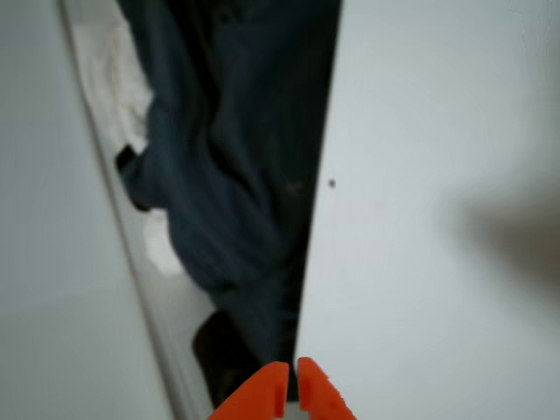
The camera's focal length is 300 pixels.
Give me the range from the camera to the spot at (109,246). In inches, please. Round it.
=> 44 in
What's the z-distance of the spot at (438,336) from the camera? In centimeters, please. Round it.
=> 21 cm
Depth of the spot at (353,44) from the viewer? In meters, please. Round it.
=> 0.21 m
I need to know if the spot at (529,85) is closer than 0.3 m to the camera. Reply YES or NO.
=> YES
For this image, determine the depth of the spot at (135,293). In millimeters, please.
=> 1066 mm
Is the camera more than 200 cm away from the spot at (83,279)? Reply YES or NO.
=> NO
